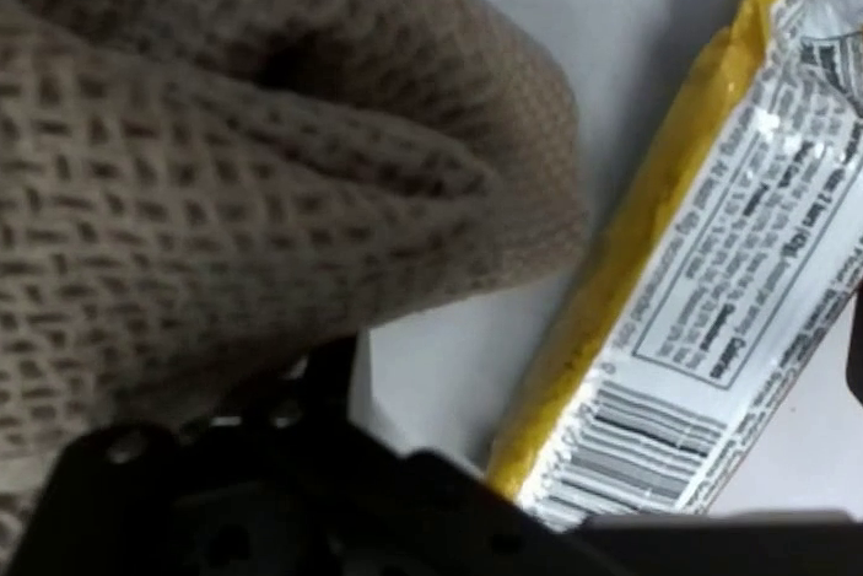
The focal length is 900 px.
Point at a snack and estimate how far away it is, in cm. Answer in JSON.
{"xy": [786, 166], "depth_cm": 14.0}
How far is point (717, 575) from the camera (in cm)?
8.6
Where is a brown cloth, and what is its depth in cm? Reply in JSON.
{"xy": [104, 127], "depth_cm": 10.3}
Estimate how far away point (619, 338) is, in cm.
14.9
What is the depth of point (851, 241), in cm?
14.5
